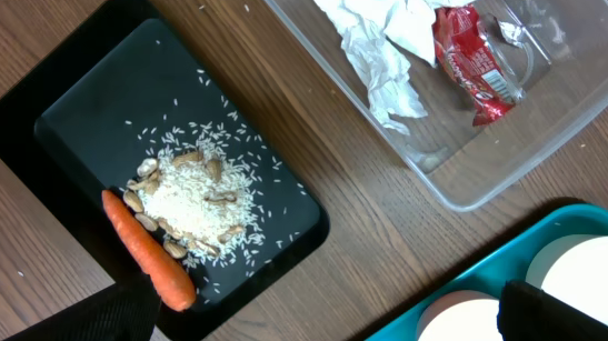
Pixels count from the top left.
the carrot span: 0.130 metres
